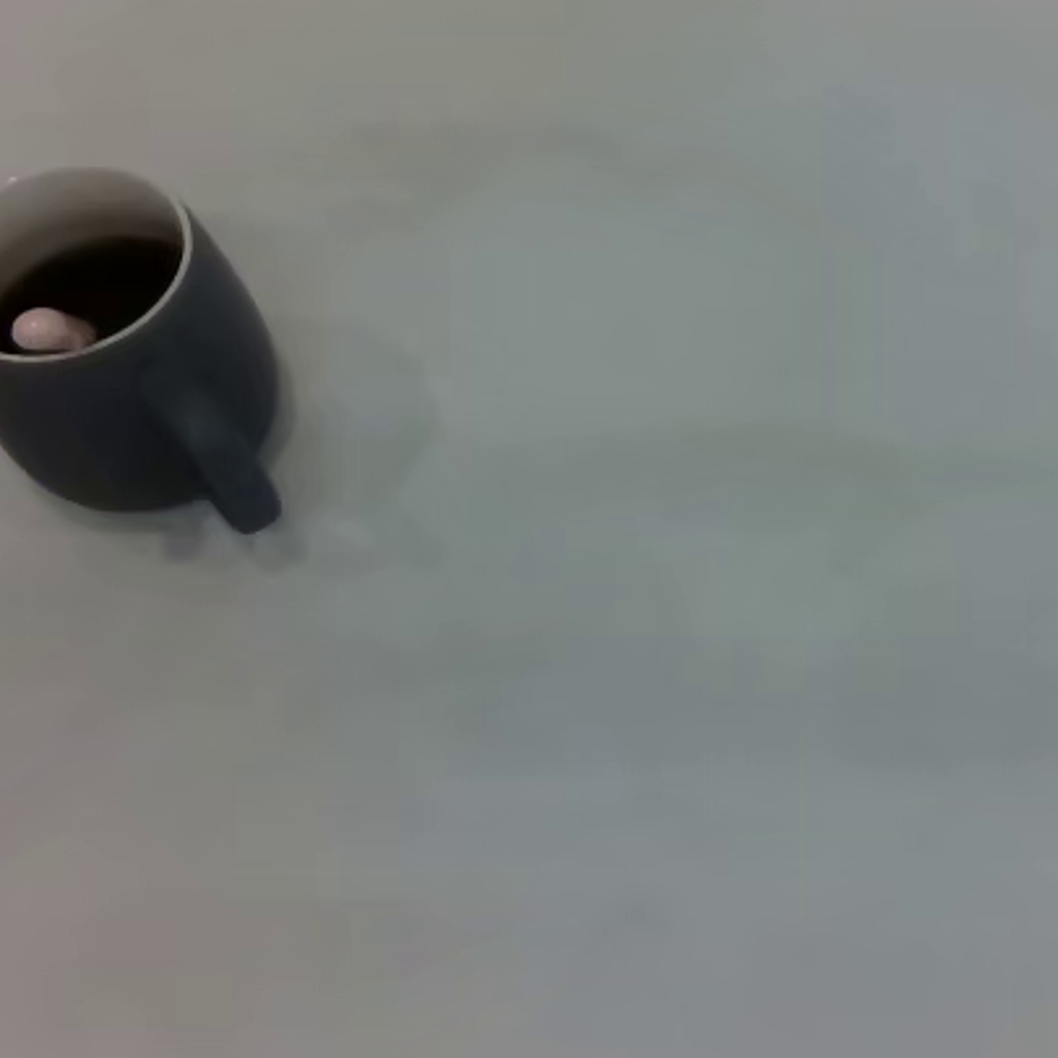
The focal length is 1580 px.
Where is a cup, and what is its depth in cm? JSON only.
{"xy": [149, 418], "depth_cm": 50.7}
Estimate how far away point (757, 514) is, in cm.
55.2
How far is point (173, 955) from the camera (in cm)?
47.5
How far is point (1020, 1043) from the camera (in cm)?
46.5
